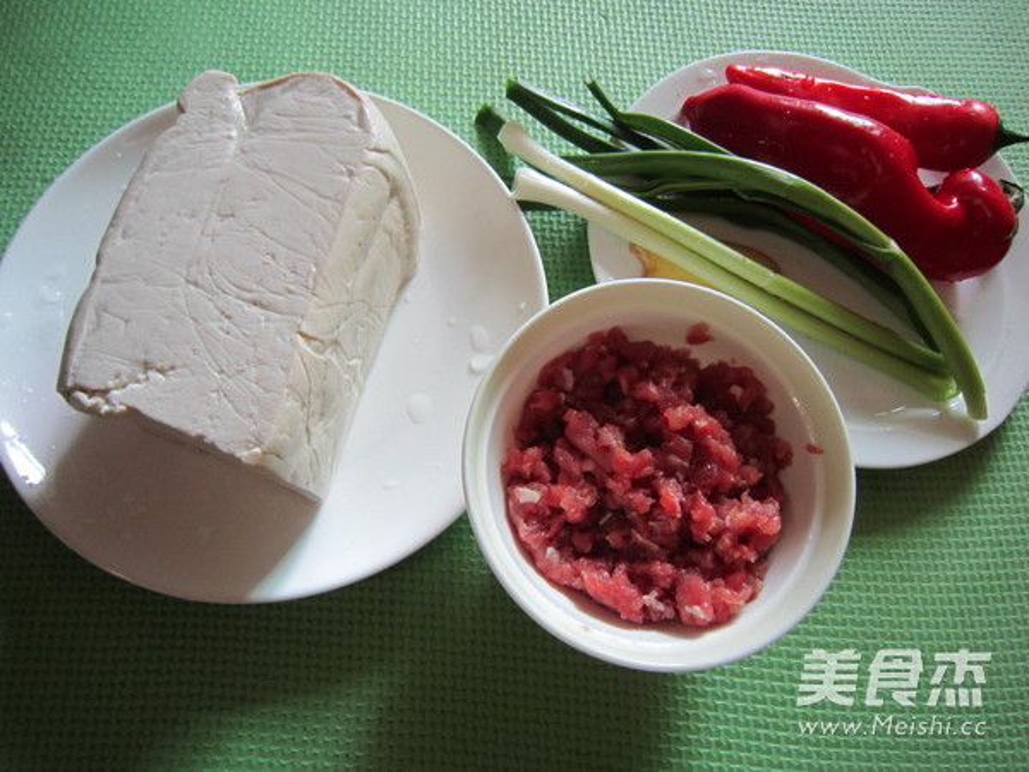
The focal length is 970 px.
1. What is the Euclidean distance between the minced raw meat at x=647, y=479 and the red chili pepper at x=865, y=174?
(A) 172 mm (B) 378 mm (C) 255 mm
(A) 172 mm
2. What is the Euclidean distance between the white ceramic bowl at x=793, y=421 and the tofu at x=249, y=273?
(A) 177 mm (B) 351 mm
(A) 177 mm
3. What is the Euclidean distance between the green onion at x=757, y=191 and the minced pork in bowl at x=659, y=476?
(A) 288 mm (B) 146 mm
(B) 146 mm
